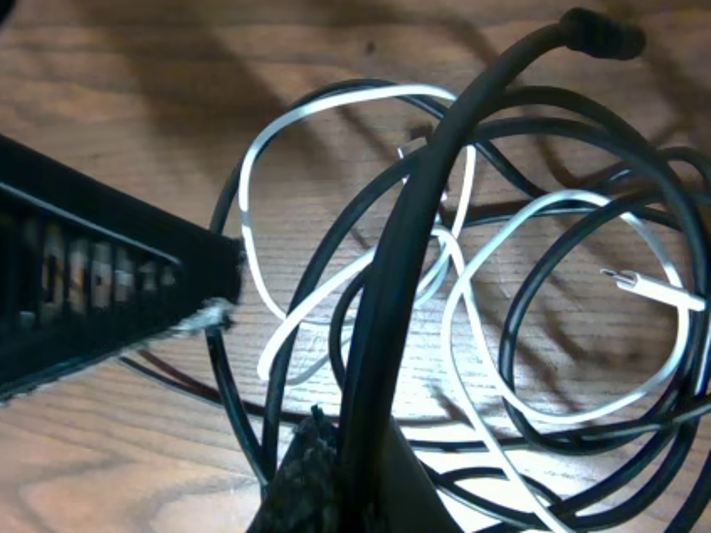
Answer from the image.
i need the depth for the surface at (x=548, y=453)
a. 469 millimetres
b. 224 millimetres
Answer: b.
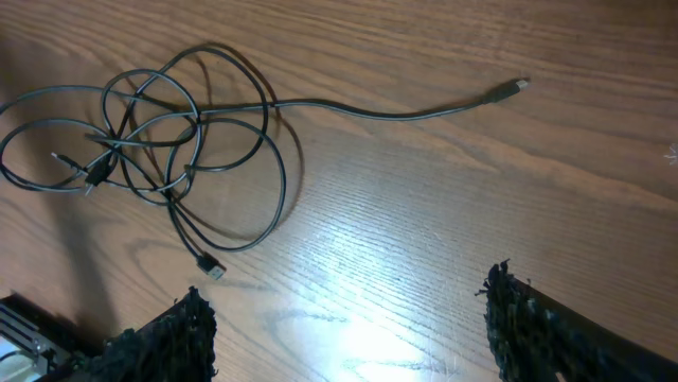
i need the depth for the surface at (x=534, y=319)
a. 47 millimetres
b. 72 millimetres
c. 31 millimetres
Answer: b.
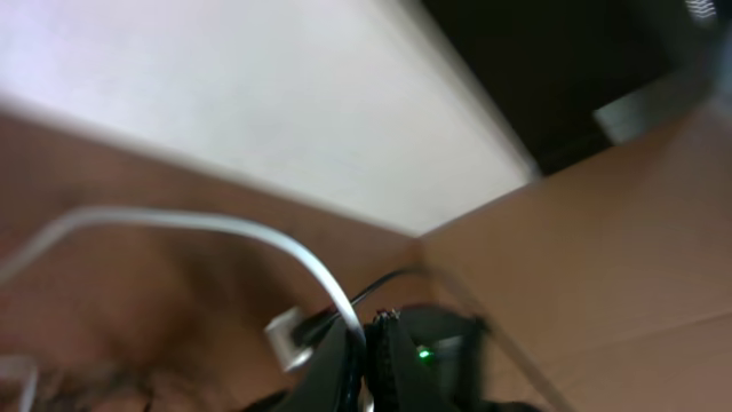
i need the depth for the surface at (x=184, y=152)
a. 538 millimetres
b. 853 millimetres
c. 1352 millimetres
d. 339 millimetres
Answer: a.
